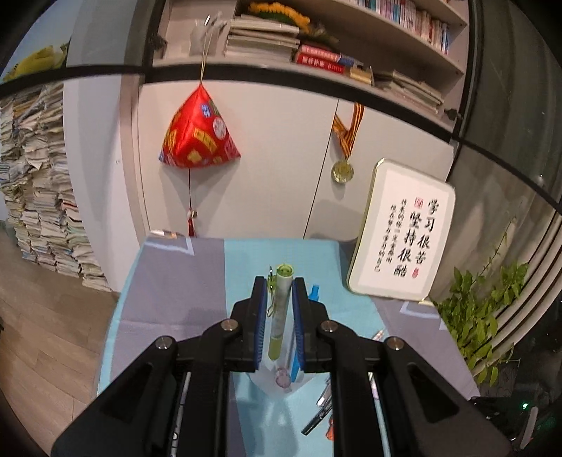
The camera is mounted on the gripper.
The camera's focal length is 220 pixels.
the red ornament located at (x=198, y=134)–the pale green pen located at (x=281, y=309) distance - 371mm
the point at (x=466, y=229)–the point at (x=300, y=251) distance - 710mm
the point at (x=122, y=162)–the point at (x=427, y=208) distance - 694mm
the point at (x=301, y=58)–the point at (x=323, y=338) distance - 583mm
